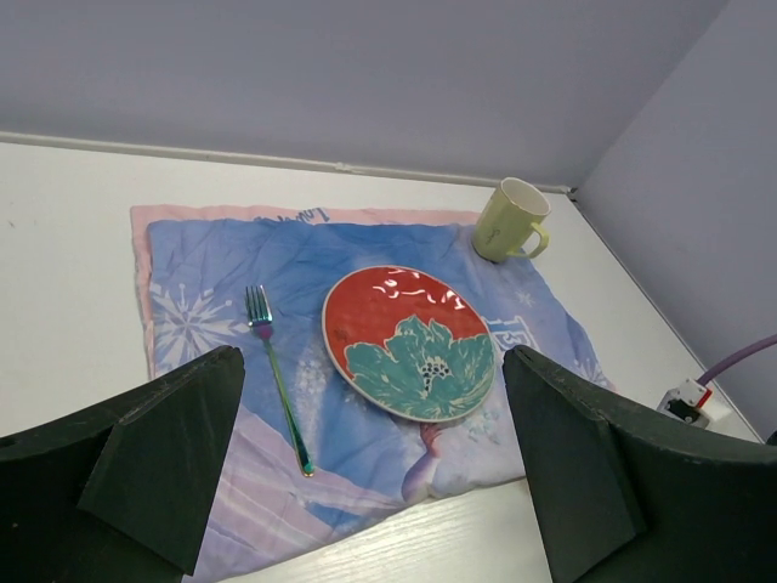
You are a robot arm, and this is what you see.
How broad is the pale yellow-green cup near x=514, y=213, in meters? Approx. 0.10 m.
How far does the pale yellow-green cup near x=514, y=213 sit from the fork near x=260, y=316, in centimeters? Approx. 37 cm.
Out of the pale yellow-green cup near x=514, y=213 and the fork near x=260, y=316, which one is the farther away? The pale yellow-green cup.
